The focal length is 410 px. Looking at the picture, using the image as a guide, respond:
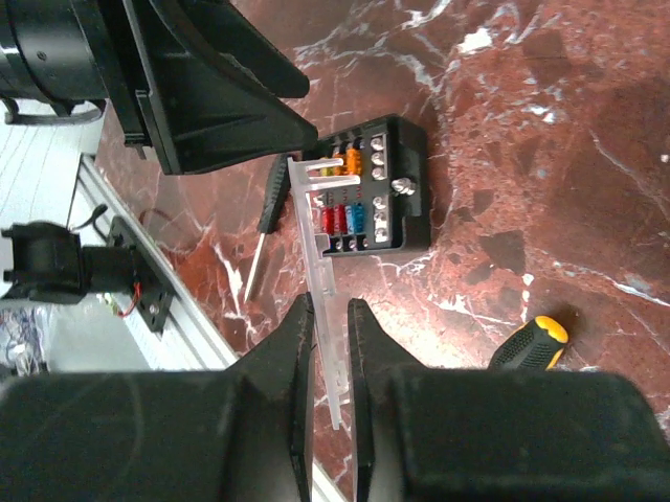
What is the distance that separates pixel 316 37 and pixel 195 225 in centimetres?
24.1

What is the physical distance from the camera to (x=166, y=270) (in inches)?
19.86

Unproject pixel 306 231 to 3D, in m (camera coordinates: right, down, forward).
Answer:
(-0.011, -0.008, 0.139)

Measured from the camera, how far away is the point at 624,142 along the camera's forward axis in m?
0.20

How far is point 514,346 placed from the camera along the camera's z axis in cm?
20.9

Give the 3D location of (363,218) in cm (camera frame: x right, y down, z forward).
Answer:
(1.7, -2.4, 27.3)

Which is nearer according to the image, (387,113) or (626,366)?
(626,366)

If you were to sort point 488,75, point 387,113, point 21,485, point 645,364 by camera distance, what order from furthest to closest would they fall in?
1. point 387,113
2. point 488,75
3. point 645,364
4. point 21,485

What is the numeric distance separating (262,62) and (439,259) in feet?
0.54

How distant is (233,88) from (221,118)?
18 millimetres

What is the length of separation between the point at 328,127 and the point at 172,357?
0.34m

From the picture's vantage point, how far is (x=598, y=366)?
0.20 m

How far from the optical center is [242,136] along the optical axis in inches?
8.71

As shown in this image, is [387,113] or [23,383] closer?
[23,383]

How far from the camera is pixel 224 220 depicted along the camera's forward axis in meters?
0.42

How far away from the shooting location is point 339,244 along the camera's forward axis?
0.29 m

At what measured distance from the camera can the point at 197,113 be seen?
206mm

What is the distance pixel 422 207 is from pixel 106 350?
576 mm

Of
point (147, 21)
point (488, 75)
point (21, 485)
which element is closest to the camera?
point (21, 485)

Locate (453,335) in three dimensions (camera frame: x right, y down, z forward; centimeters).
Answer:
(7.2, 5.0, 25.5)

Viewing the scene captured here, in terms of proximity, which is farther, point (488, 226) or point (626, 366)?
point (488, 226)

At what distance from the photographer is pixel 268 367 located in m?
0.08

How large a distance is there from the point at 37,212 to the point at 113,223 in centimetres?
25.4
